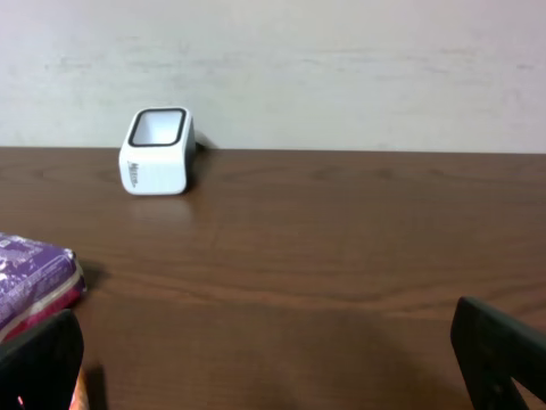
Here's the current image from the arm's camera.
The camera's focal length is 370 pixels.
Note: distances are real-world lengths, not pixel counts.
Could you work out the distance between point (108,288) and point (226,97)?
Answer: 35.1 cm
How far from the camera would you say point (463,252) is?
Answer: Its depth is about 38.2 cm.
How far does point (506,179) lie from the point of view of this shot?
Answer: Estimated at 51.1 cm.
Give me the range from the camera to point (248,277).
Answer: It's about 35.7 cm away.
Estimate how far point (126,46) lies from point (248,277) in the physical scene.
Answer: Roughly 42.0 cm.
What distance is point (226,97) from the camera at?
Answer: It's 57.8 cm away.
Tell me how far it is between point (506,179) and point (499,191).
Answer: Straight line: 4.4 cm.
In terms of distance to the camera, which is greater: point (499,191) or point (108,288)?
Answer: Point (499,191) is the farther one.
